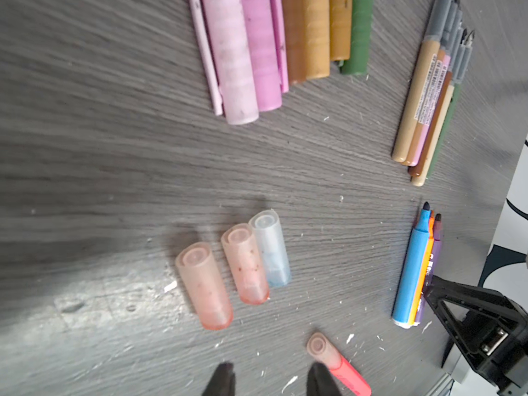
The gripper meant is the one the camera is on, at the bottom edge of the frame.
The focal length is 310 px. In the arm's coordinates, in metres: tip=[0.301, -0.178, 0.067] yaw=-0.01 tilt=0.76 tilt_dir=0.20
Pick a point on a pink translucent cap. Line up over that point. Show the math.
Pink translucent cap: at (320, 348)
Where the gripper would land: (175, 299)
Gap right in the picture ≈ 0.102 m
Gap up in the picture ≈ -0.083 m
Picture right, in the arm's axes = (cos(yaw), sin(yaw)) = (cos(-0.01), sin(-0.01)) = (1.000, -0.010)
Picture up, in the arm's axes = (-sin(yaw), cos(yaw)) = (0.010, 1.000)
Move = gap right × picture right + gap up × picture up = 0.102 × (1.000, -0.010) + (-0.083) × (0.010, 1.000) = (0.101, -0.084) m
Goal = tip + move = (0.301, -0.178) + (0.101, -0.084) = (0.402, -0.262) m
Distance to move = √(0.101² + (-0.084)²) = 0.131 m
Lined up before moving (within 0.02 m)? 0.131 ≥ 0.02, so no
